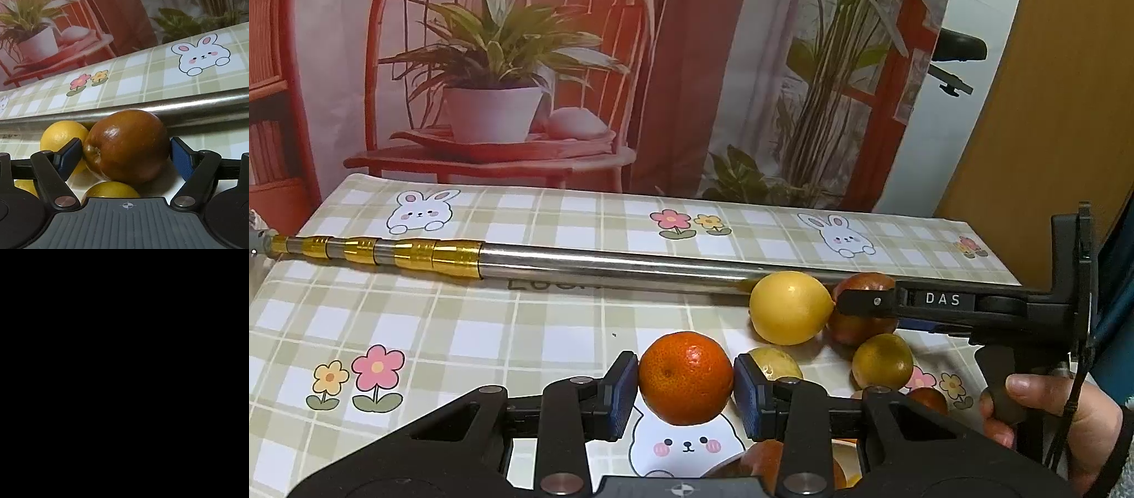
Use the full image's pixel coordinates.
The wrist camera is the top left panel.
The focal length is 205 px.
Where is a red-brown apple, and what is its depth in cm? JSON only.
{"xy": [127, 146], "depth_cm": 12.2}
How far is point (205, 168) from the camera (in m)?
0.080
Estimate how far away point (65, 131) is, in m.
0.186
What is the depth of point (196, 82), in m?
0.234
